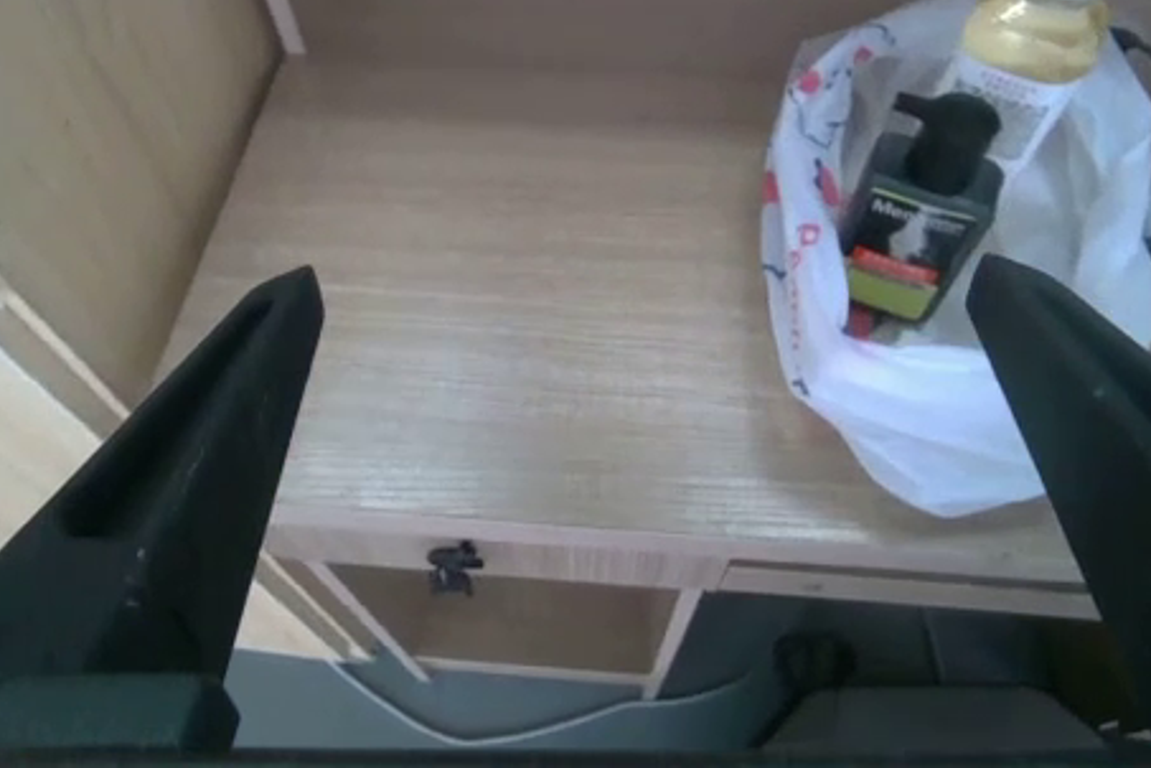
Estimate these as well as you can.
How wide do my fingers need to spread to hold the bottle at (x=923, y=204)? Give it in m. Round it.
To fit around the bottle at (x=923, y=204), the fingers should spread 0.06 meters.
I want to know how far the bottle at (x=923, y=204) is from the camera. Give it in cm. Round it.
From the viewpoint of this photo, the bottle at (x=923, y=204) is 40 centimeters away.
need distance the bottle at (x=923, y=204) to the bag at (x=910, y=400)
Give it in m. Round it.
Between the bottle at (x=923, y=204) and the bag at (x=910, y=400), the distance is 0.10 meters.
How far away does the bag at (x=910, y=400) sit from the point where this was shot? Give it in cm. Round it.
The estimated depth of the bag at (x=910, y=400) from the camera is 36 centimeters.
